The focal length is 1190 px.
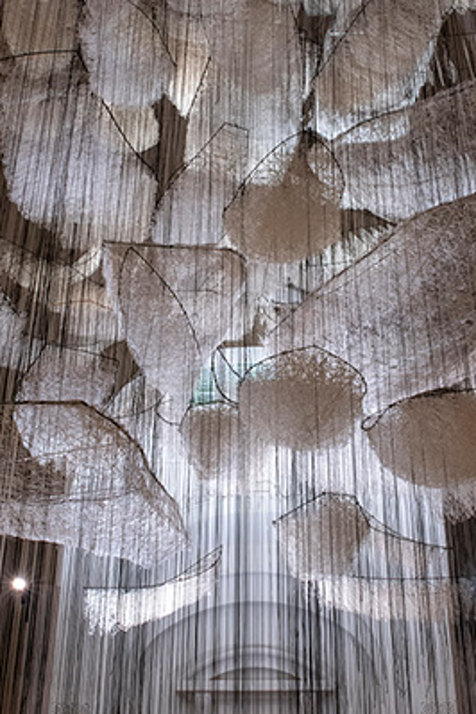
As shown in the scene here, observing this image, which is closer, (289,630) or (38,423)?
(38,423)

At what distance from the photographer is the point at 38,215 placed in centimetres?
594

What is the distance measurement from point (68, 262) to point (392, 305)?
7.04 ft

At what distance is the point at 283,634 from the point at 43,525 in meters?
3.99

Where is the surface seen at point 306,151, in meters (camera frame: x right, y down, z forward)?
(0.29, -0.86, 4.96)

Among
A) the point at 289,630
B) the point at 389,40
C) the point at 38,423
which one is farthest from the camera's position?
the point at 289,630

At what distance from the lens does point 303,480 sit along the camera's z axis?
549 cm

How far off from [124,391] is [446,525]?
172 centimetres

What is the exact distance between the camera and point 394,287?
442 cm

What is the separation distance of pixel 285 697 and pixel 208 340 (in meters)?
4.06

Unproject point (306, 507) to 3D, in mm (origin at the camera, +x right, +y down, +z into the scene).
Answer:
(289, 625, 5027)

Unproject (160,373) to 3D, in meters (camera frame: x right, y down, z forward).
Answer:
(-0.32, 0.06, 4.87)

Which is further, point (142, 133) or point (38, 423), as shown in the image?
point (142, 133)

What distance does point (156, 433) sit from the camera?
18.5ft

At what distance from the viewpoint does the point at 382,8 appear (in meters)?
5.31

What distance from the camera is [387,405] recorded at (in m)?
4.79

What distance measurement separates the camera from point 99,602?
530cm

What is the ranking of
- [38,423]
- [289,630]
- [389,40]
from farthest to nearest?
[289,630]
[389,40]
[38,423]

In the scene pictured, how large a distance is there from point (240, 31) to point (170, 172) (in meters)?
2.29

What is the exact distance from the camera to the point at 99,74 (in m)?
5.60

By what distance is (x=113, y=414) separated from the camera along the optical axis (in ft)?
17.2

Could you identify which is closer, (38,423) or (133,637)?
(38,423)

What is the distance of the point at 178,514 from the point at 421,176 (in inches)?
67.4
